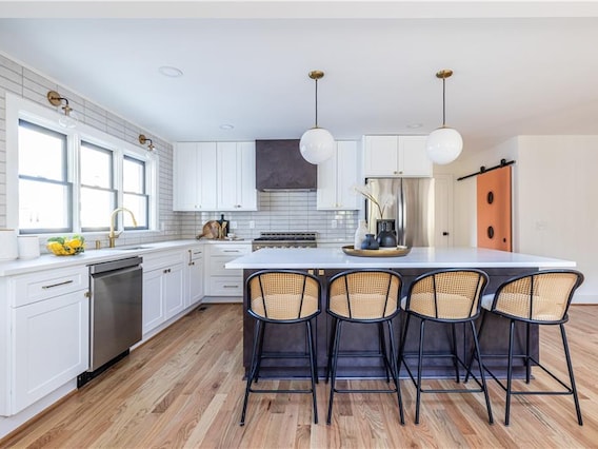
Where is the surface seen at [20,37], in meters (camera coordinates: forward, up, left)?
(2.03, 1.22, 1.81)

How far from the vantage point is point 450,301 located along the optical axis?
183 cm

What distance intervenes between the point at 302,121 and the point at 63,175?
245 centimetres

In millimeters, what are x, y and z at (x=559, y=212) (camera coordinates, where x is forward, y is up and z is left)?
(4301, 172, -3673)

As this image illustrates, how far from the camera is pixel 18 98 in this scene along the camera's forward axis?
7.53 feet

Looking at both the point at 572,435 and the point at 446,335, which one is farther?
the point at 446,335

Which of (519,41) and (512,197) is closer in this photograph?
(519,41)

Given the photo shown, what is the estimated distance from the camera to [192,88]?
9.14ft

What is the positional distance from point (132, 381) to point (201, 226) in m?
2.86

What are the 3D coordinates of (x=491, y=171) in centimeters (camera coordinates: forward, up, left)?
(485, 84, -305)

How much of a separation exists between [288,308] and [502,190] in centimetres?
426

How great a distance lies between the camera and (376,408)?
193 centimetres

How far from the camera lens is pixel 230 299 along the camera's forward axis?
4.49 meters

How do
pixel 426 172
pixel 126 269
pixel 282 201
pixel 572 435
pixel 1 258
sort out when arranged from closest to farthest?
pixel 572 435 → pixel 1 258 → pixel 126 269 → pixel 426 172 → pixel 282 201

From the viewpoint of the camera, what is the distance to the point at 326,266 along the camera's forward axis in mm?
1993

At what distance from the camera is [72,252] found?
235 cm

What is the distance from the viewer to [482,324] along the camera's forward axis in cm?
218

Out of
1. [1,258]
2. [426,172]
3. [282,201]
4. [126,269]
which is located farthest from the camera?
[282,201]

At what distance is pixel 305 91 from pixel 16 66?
7.20 feet

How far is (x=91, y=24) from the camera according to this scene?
1897 mm

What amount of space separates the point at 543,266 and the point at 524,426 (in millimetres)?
992

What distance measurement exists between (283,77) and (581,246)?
470 cm

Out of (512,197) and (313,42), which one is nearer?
(313,42)
